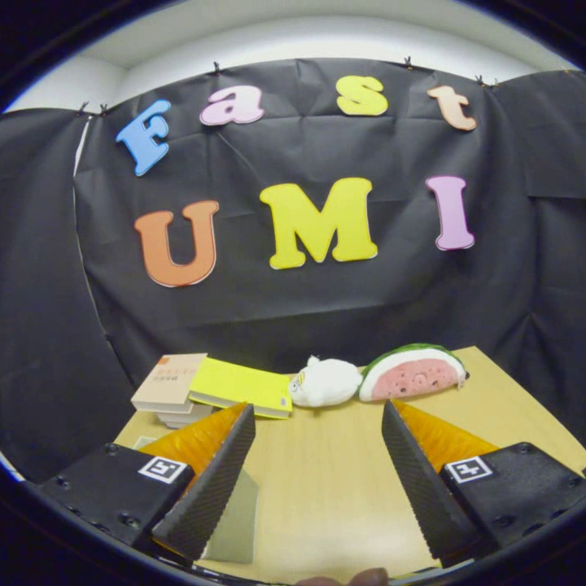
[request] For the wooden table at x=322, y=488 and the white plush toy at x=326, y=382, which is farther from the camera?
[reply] The farther one is the white plush toy.
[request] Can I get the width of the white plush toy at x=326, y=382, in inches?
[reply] I'd put it at 6.8 in.
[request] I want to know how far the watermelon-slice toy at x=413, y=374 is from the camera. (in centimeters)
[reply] Approximately 57.1 cm.
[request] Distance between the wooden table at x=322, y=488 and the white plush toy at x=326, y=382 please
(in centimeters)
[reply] Just about 29.7 cm.
